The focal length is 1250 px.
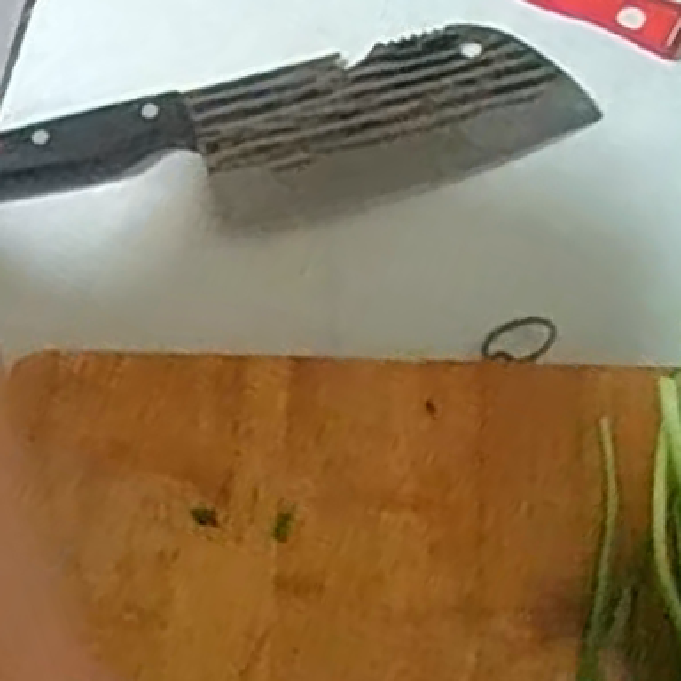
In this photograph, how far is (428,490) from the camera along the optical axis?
0.469 metres

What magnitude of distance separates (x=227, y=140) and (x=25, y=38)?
0.126 m

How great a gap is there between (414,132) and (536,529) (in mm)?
196

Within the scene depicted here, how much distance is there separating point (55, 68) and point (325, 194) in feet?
0.503

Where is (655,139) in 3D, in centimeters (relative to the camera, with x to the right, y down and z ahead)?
(14.0, -9.0, 54.9)

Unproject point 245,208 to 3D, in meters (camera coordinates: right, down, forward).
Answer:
(-0.042, -0.059, 0.555)

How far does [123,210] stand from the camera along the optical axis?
0.559 meters

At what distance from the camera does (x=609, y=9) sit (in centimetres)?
57.9

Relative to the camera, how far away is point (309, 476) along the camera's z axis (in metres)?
0.473

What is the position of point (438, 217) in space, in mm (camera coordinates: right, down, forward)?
(43, -54, 543)

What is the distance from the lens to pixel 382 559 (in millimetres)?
460

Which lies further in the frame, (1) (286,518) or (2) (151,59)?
(2) (151,59)

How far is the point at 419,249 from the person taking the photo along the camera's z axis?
0.542 m

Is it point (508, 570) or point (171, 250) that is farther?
point (171, 250)

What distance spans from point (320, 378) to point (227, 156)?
0.128 meters

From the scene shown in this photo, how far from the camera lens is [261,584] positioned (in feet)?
1.508

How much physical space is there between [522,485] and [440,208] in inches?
5.47

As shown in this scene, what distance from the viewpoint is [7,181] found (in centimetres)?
55.7

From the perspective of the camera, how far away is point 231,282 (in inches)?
21.59

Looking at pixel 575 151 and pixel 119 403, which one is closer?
pixel 119 403

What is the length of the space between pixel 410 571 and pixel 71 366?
0.155 meters
